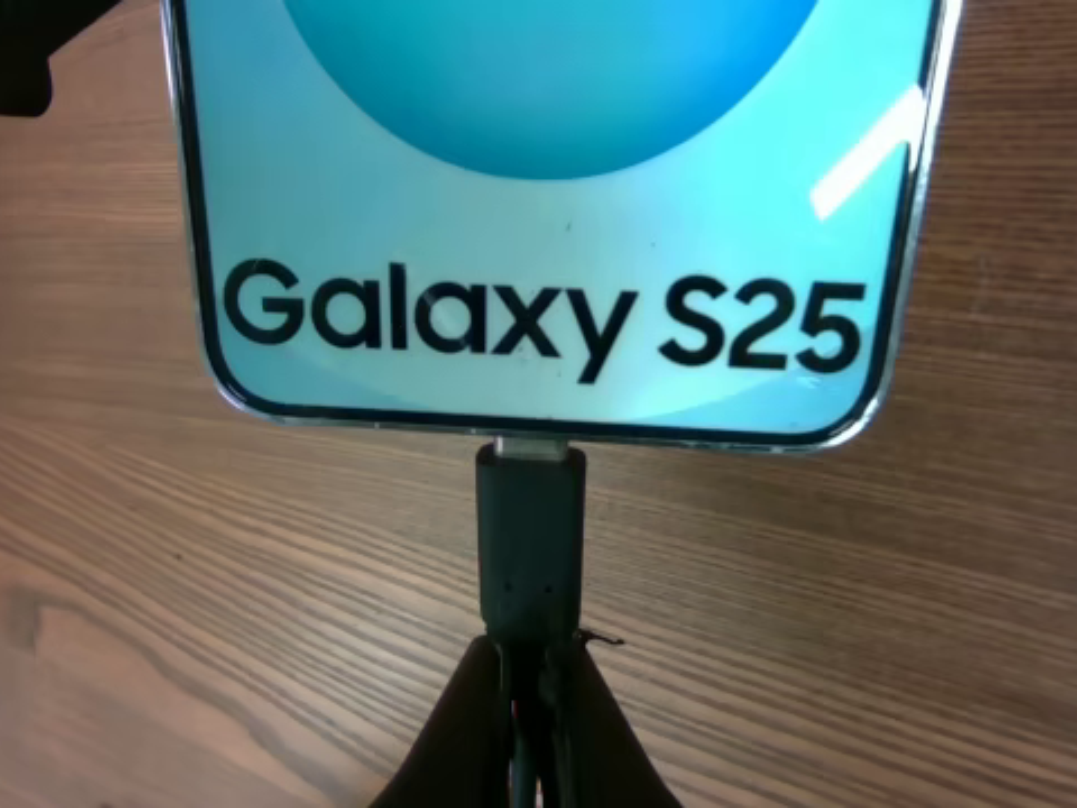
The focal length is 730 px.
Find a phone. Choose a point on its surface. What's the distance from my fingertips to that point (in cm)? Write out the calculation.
Where the fingertips would meet: at (527, 669), depth ≈ 9.5 cm
Phone: at (553, 205), depth ≈ 6.7 cm
Ahead = object depth - fingertip depth = 6.7 - 9.5 = -2.8 cm
Right of the fingertips ≈ 0.2 cm
Down from the fingertips ≈ -5.3 cm
Straight-line distance = √(ahead² + right² + down²) = √((-2.8)² + 0.2² + (-5.3)²) = 6.0 cm
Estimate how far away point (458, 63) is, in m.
0.064
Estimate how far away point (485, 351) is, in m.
0.072
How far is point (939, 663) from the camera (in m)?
0.221
